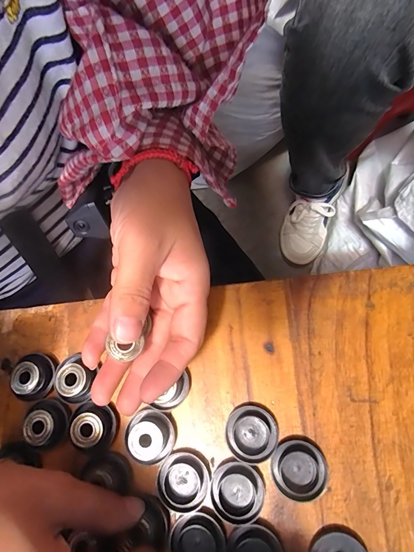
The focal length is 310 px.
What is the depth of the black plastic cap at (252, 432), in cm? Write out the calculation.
Opposite edges: (251, 402), (251, 463)
Physical size ≈ 3.9 cm
Size in the image = 463 − 402 = 61 px
Depth = focal length × physical size ÷ size in the image = 310 × 3.9 ÷ 61 = 19.8 cm
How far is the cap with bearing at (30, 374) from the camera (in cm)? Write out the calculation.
Opposite edges: (33, 353), (33, 401)
Physical size ≈ 3.4 cm
Size in the image = 401 − 353 = 48 px
Depth = focal length × physical size ÷ size in the image = 310 × 3.4 ÷ 48 = 22.0 cm
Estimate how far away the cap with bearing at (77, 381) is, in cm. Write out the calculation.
Opposite edges: (75, 353), (74, 404)
Physical size ≈ 3.5 cm
Size in the image = √((75 − 74)² + (404 − 353)²) = 51 px
Depth = focal length × physical size ÷ size in the image = 310 × 3.5 ÷ 51 = 21.3 cm
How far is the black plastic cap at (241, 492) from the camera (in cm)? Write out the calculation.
Opposite edges: (236, 460), (236, 525)
Physical size ≈ 4.0 cm
Size in the image = 525 − 460 = 65 px
Depth = focal length × physical size ÷ size in the image = 310 × 4.0 ÷ 65 = 19.1 cm
